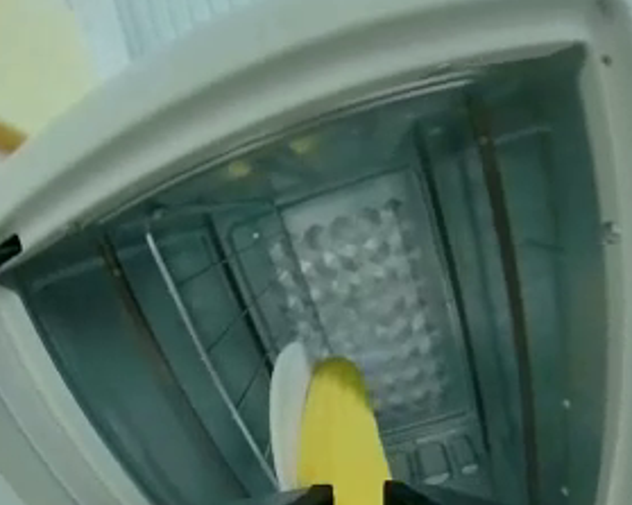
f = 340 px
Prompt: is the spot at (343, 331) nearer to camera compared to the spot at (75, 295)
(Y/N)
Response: N

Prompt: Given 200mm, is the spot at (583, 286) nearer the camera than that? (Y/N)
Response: Y

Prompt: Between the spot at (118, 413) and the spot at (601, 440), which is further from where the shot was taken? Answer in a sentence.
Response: Out of the spot at (601, 440) and the spot at (118, 413), the one further from the camera is the spot at (118, 413).

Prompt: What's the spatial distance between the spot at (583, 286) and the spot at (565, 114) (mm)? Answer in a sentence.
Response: Measured in 3D, the distance from the spot at (583, 286) to the spot at (565, 114) is 62mm.

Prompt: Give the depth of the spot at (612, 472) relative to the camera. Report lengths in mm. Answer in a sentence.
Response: Seen from the camera, the spot at (612, 472) lies at a depth of 95mm.

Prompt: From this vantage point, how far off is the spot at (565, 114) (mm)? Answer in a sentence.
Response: As far as I can tell, the spot at (565, 114) is 95mm from the camera.

